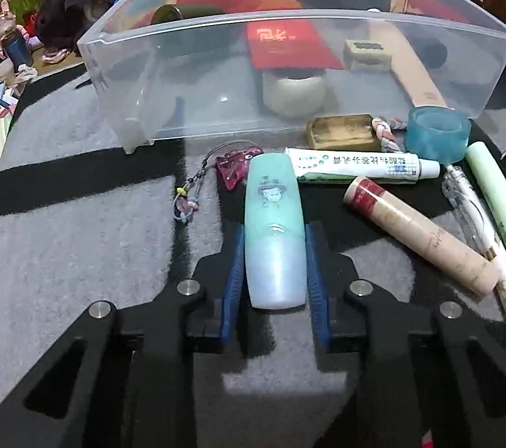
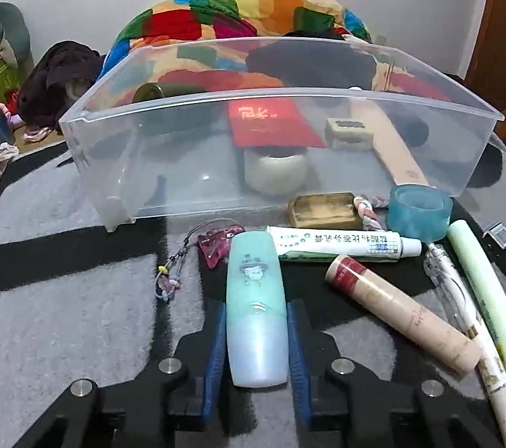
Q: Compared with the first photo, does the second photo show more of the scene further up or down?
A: up
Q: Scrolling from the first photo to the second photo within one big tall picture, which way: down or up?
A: up
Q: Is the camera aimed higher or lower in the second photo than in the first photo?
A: higher
